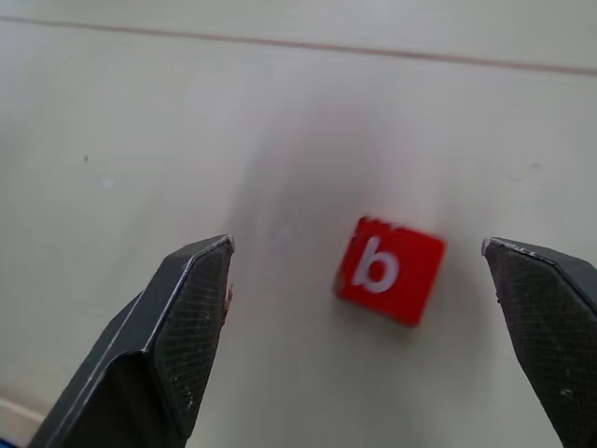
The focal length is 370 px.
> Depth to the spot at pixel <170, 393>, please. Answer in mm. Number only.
61
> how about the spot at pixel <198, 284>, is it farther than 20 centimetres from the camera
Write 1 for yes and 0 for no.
0
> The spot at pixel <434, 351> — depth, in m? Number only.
0.107
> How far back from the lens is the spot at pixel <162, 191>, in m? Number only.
0.153
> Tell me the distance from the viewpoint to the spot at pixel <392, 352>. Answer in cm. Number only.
11.1
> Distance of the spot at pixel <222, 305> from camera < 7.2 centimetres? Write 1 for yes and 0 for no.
0
